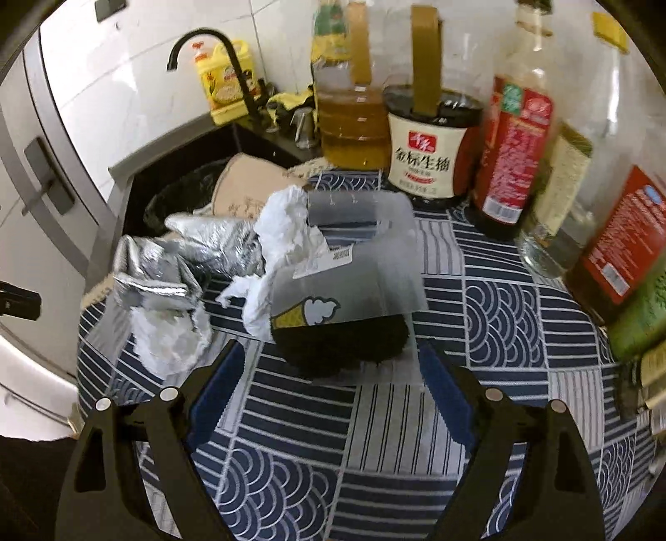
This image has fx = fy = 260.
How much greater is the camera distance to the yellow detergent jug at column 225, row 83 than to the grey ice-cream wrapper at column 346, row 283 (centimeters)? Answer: 36.7 cm
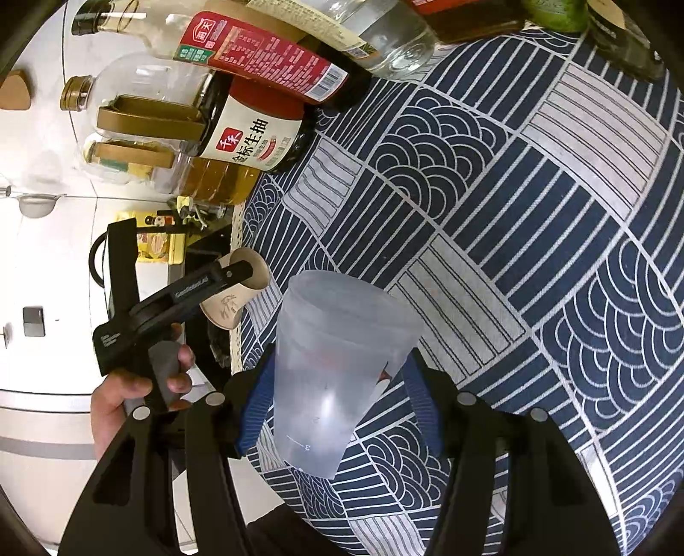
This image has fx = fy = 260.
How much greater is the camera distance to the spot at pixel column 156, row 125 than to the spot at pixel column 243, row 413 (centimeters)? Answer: 6.8 cm
